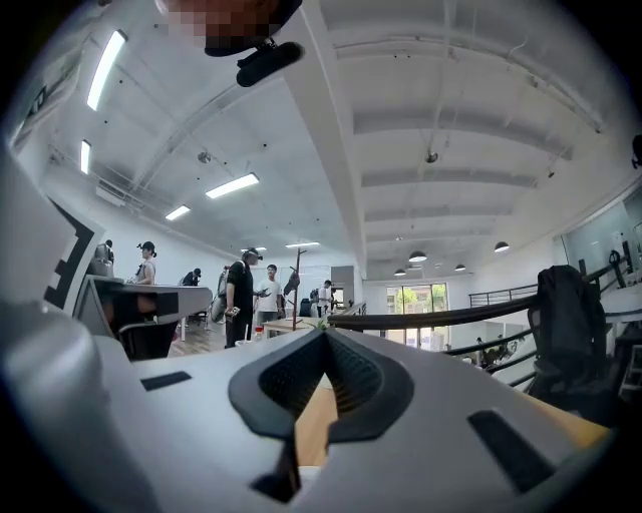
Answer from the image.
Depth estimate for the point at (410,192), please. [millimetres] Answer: The camera is 3268 millimetres from the point at (410,192).
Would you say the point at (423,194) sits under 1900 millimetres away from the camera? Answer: no
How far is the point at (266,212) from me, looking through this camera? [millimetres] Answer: It's 4221 millimetres away.
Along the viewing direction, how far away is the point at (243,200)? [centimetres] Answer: I'd estimate 362 centimetres.
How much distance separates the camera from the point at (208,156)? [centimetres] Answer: About 149 centimetres from the camera.
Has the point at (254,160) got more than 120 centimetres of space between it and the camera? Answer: yes
